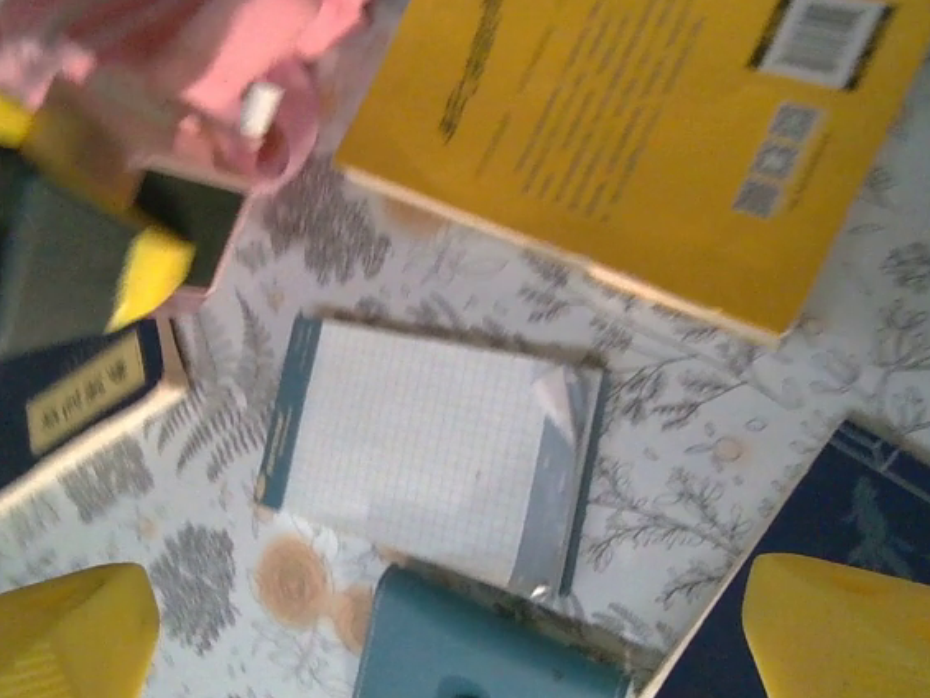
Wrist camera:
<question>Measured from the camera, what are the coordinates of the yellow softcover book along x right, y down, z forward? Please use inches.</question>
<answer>(3.0, -3.6, 10.0)</answer>
